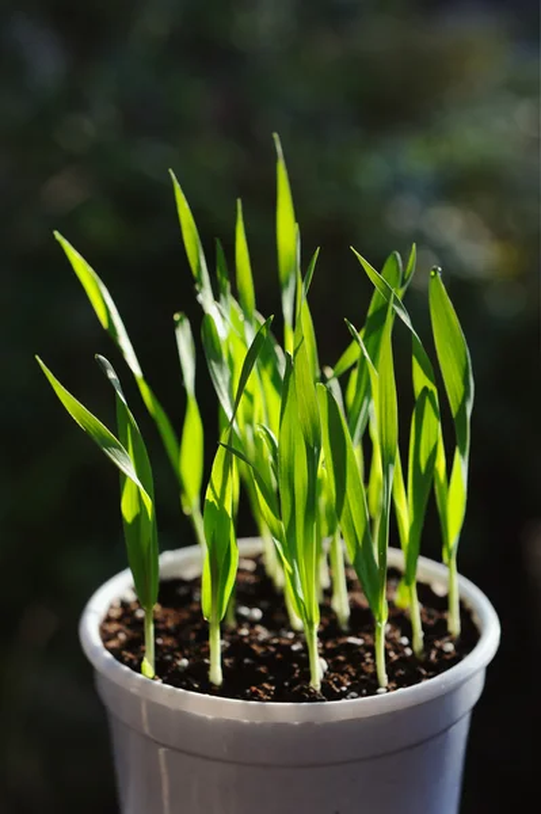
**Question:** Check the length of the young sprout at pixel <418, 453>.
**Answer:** 0.089 meters

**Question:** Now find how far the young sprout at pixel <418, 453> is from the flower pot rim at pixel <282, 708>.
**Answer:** 0.070 meters

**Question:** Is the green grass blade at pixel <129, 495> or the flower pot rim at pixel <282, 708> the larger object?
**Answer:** The flower pot rim

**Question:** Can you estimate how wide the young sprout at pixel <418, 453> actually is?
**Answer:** 0.008 meters

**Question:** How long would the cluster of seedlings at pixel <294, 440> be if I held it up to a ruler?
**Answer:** 0.128 meters

